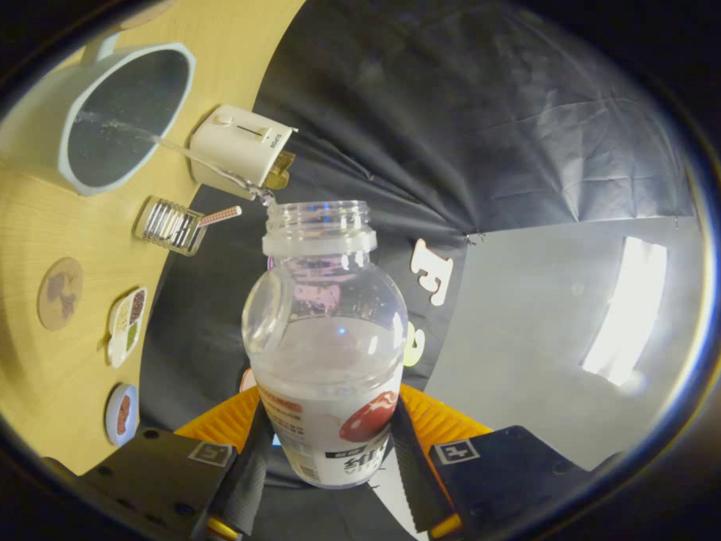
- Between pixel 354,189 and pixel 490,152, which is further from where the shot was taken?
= pixel 354,189
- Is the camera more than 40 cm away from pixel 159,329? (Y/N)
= Y
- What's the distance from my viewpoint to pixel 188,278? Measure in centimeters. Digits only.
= 64.7
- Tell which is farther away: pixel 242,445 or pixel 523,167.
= pixel 523,167
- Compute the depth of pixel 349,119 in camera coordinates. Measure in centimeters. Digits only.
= 75.0
